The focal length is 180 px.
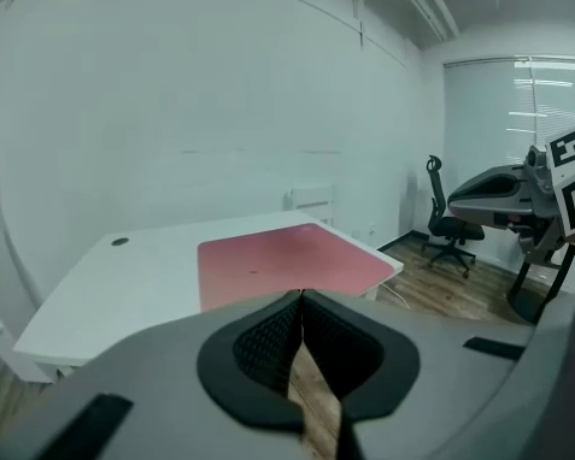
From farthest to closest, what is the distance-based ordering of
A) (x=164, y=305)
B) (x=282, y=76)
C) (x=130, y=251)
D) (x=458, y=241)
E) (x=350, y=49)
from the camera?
(x=458, y=241) > (x=350, y=49) > (x=282, y=76) > (x=130, y=251) > (x=164, y=305)

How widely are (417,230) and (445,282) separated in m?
1.03

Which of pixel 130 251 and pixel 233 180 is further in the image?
pixel 233 180

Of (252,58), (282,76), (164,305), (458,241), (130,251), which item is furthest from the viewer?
(458,241)

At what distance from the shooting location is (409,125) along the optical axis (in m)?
1.62

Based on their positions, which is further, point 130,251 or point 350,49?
point 350,49

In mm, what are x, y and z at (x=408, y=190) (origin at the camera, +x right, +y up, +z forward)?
(1505, 458, 1965)

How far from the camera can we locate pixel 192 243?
0.57 metres

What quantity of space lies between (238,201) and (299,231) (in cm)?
45.2

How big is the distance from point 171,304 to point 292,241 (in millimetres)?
374

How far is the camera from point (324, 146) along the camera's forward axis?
43.95 inches

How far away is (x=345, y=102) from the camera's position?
1088mm

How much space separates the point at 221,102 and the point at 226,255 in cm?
73.3

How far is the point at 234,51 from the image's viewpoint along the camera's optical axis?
0.65 metres

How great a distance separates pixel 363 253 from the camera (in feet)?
1.65

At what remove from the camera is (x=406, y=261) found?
1.86 metres

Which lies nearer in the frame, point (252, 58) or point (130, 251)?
point (130, 251)

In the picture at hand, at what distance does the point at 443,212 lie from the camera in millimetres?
1611

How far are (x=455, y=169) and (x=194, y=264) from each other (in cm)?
279.5

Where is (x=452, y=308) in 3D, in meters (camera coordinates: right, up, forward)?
(1.395, -0.735, 1.190)

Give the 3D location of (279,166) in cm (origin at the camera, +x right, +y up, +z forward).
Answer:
(-5.1, 36.3, 100.2)

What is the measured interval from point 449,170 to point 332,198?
1916 millimetres

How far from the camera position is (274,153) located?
3.147ft
